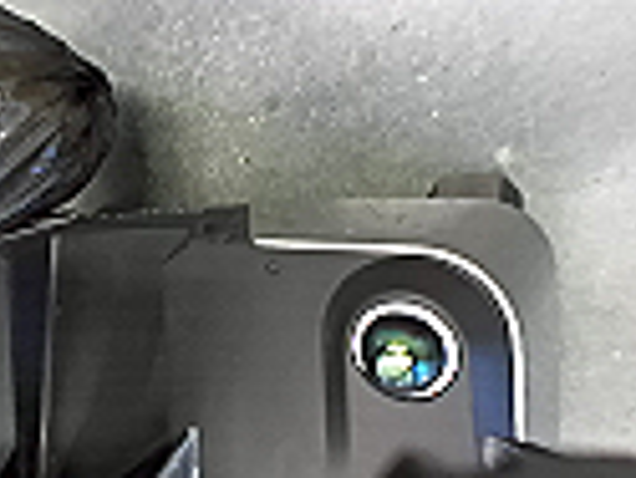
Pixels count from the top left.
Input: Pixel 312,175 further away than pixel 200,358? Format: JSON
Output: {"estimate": true}
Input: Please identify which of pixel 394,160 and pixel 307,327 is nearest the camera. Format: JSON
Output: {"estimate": "pixel 307,327"}
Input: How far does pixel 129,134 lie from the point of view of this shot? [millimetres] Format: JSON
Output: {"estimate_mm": 658}
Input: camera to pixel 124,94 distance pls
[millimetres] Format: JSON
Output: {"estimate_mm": 649}
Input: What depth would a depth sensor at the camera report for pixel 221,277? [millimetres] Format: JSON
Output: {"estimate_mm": 303}
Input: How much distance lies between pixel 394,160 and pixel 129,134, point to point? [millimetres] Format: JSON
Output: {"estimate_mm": 393}
